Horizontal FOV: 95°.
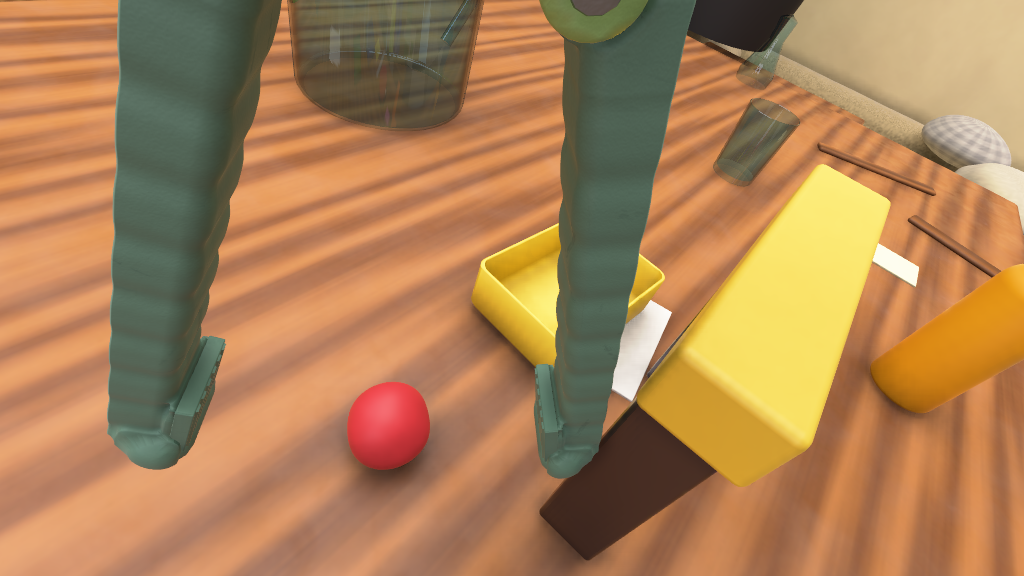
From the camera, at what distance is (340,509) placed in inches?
10.37

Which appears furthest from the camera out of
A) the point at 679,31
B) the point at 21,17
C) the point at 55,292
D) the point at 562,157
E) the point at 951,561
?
the point at 21,17

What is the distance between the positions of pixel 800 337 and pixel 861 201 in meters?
0.141

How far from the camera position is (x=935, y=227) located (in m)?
0.749

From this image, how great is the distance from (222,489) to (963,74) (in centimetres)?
239.7

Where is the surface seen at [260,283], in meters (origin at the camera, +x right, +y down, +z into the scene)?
(-0.189, -0.003, 0.352)

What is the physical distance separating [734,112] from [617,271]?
0.907m

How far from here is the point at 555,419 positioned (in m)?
0.190

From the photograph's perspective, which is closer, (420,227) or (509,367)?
(509,367)

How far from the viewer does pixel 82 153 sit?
39.4cm

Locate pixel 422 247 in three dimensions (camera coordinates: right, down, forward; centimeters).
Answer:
(-8.1, -3.7, 42.2)

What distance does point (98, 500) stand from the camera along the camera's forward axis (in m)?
0.238

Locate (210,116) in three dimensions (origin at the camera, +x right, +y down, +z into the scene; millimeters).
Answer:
(-55, -31, 86)

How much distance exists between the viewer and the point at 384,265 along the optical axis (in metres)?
0.395

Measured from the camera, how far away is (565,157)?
0.385ft

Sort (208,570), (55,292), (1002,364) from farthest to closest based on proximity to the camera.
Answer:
(1002,364) > (55,292) > (208,570)

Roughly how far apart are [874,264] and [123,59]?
2.503ft

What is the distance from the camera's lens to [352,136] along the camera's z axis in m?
0.510

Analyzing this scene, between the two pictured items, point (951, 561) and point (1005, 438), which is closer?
point (951, 561)

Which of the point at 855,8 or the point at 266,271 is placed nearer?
the point at 266,271

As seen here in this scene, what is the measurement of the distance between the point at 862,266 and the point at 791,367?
90 millimetres

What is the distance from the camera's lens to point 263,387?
299 millimetres

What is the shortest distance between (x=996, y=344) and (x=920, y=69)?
76.20 inches
